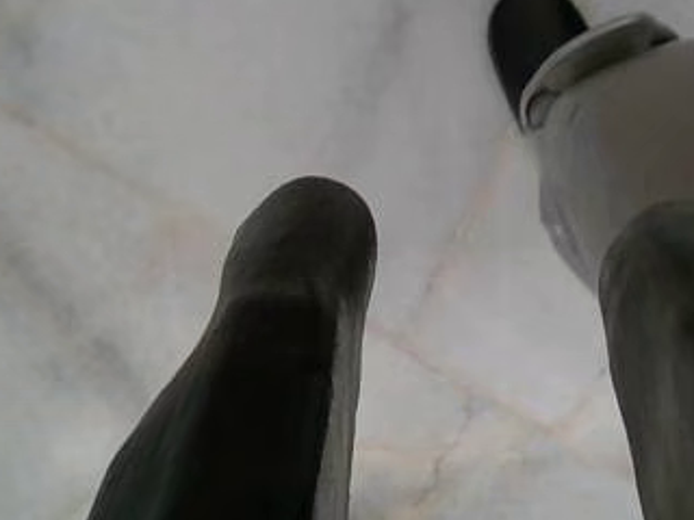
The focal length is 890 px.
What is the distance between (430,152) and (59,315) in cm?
31.3

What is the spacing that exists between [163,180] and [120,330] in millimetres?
126

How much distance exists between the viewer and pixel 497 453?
0.688 m

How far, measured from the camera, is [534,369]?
0.664 meters

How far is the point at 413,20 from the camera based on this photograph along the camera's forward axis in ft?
1.962

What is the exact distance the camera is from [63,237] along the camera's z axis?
2.238 feet

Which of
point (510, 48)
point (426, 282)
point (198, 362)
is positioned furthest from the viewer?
point (426, 282)

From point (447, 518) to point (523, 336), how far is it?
6.55 inches

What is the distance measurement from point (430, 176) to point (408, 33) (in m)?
0.103

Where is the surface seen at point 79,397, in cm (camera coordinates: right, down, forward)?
(-20.9, 10.8, 72.3)

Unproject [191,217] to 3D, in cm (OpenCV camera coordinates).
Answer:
(-11.3, -3.2, 66.4)

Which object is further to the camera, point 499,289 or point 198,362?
point 499,289

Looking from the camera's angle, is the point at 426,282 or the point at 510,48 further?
the point at 426,282

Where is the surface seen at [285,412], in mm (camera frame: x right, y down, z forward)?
(-4, 11, 64)

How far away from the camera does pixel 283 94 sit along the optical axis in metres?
0.626

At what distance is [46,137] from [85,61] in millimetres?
65

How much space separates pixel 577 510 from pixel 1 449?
46.6 cm

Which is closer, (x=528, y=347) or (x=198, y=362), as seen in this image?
(x=198, y=362)

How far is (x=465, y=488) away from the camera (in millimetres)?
701

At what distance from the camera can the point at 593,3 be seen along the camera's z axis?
1.896ft

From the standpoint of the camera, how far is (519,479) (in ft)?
2.274

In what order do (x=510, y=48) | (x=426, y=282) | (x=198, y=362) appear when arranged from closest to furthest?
1. (x=198, y=362)
2. (x=510, y=48)
3. (x=426, y=282)

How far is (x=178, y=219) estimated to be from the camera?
2.184ft
